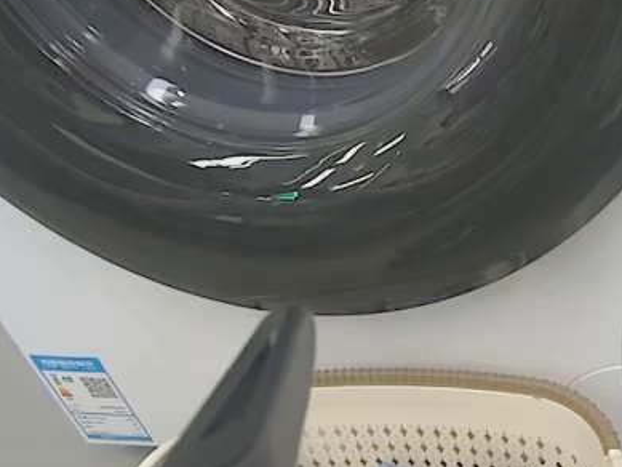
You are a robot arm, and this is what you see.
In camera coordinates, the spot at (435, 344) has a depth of 21.4 inches.
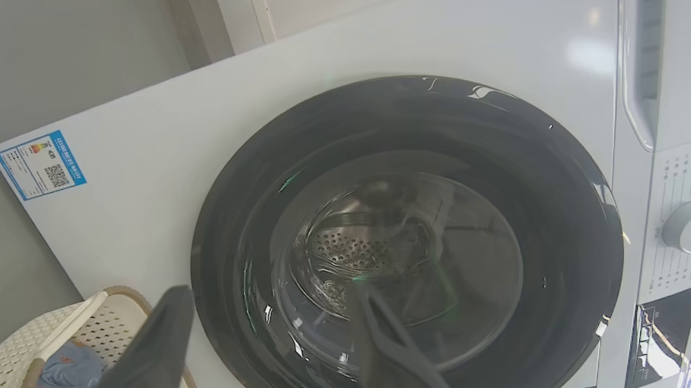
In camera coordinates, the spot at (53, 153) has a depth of 17.7 inches.
